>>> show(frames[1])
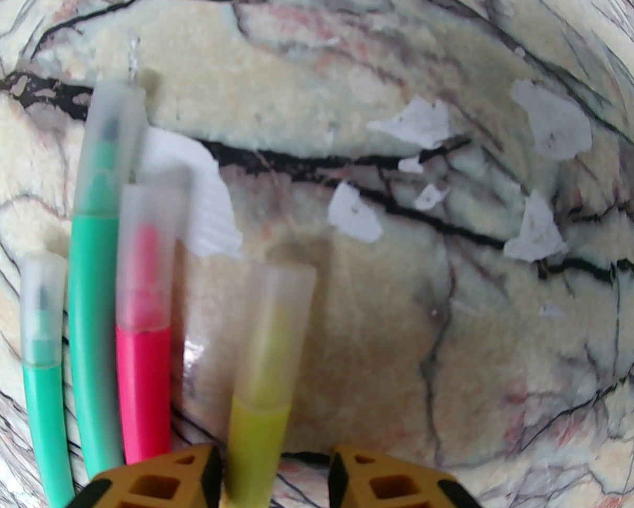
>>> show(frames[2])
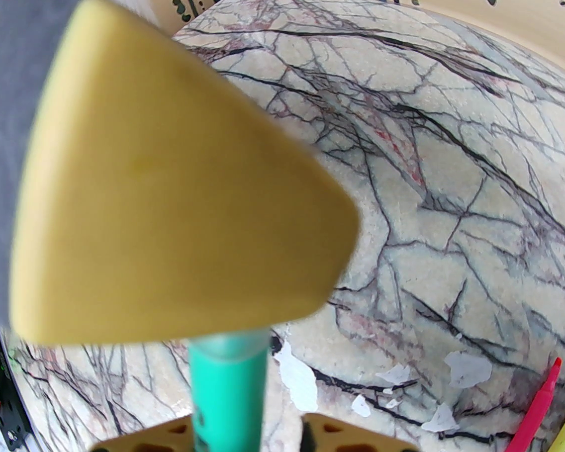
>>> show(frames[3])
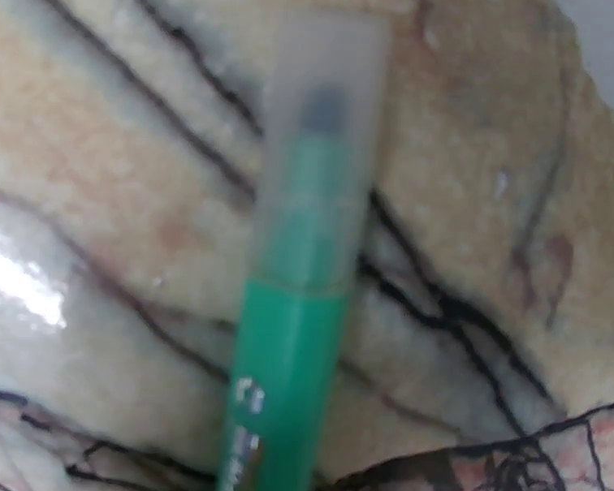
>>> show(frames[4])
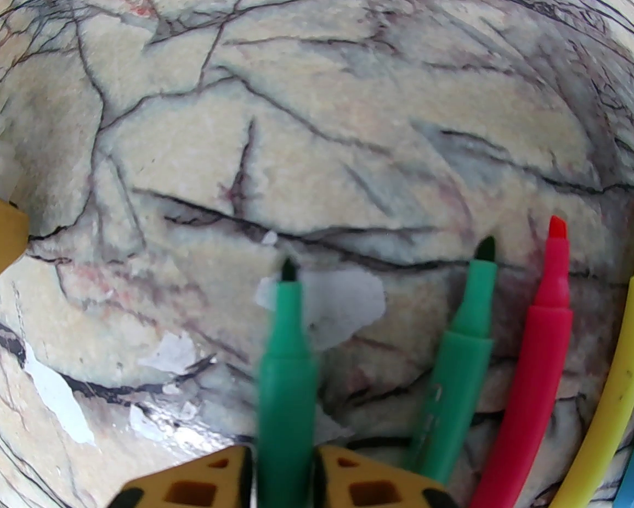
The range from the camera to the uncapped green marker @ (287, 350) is 8.8 centimeters.
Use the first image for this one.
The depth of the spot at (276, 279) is 8.2 centimeters.
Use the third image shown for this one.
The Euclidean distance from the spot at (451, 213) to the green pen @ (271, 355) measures 3.6 centimeters.
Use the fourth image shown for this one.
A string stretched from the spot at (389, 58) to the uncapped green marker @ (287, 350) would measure 9.5 centimeters.
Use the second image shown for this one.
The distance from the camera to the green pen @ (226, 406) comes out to 5.0 centimeters.
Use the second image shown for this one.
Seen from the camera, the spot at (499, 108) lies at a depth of 24.9 centimeters.
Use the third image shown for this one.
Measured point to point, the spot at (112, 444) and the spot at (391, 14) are 8.3 centimeters apart.
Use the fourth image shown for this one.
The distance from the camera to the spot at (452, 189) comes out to 10.1 centimeters.
